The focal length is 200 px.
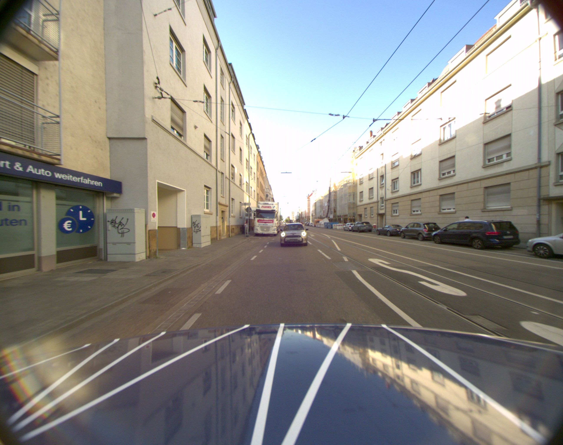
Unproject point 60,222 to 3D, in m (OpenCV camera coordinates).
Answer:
(-6.59, -0.07, 5.87)

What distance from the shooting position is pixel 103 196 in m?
7.05

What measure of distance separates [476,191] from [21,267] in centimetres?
2418

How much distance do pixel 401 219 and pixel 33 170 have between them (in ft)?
96.0

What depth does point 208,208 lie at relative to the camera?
46.1 ft

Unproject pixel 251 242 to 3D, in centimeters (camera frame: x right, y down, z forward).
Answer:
(-247, 142, 1578)

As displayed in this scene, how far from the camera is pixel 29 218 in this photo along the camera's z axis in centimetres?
509

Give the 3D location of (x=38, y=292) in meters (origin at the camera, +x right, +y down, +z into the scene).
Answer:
(-5.38, 1.49, 4.36)

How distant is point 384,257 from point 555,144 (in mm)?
12266

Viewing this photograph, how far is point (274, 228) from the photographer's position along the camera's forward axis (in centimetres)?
2096

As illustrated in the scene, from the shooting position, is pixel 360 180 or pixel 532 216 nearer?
pixel 532 216

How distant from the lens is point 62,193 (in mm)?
5884

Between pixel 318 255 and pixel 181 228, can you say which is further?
pixel 181 228

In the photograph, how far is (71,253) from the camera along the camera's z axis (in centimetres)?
617

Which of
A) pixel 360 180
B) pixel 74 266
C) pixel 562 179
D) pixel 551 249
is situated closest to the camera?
pixel 74 266

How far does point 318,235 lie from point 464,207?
12.5 meters

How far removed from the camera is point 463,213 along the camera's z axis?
16354 millimetres

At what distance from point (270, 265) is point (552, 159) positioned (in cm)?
1667

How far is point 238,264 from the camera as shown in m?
7.91

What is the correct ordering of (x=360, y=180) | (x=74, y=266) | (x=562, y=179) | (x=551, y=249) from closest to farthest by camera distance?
1. (x=74, y=266)
2. (x=551, y=249)
3. (x=562, y=179)
4. (x=360, y=180)

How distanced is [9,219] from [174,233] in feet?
18.6

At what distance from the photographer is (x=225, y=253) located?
1040cm
